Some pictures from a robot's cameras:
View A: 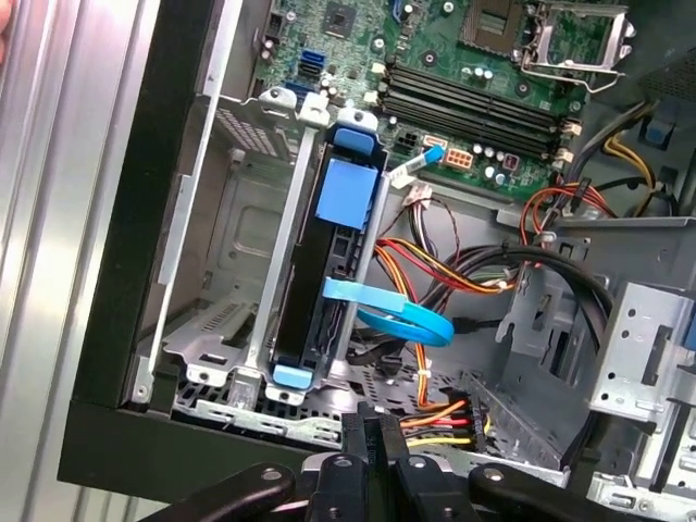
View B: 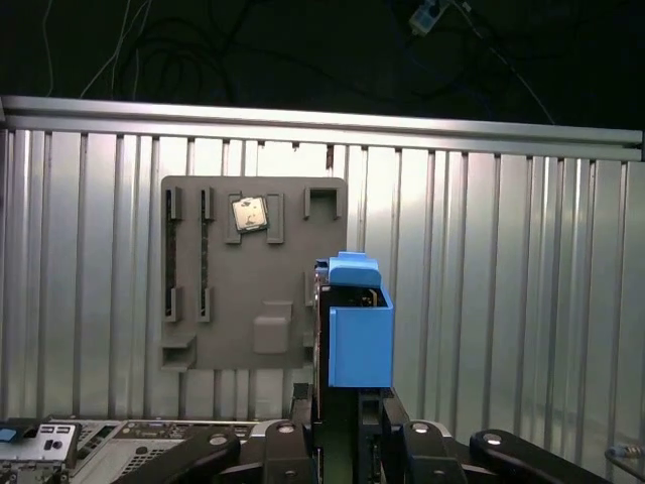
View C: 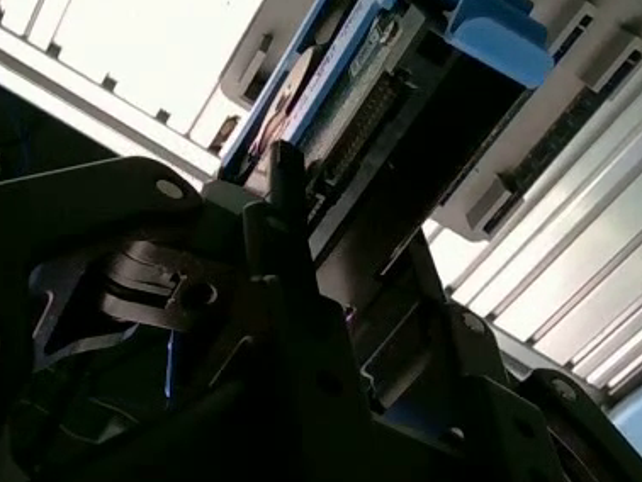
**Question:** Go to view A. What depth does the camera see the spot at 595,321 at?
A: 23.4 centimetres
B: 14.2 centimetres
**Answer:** A

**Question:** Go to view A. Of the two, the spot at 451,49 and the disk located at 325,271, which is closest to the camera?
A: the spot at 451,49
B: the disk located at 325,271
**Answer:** B

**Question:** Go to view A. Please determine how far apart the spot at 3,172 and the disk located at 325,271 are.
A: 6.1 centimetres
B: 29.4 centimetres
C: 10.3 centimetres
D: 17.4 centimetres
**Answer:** B

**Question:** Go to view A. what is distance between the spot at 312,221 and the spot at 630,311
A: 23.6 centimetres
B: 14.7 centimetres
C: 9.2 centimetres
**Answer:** B

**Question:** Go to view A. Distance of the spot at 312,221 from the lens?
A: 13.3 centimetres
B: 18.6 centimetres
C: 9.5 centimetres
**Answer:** B

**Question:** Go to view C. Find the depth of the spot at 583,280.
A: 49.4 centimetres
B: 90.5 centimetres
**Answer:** A

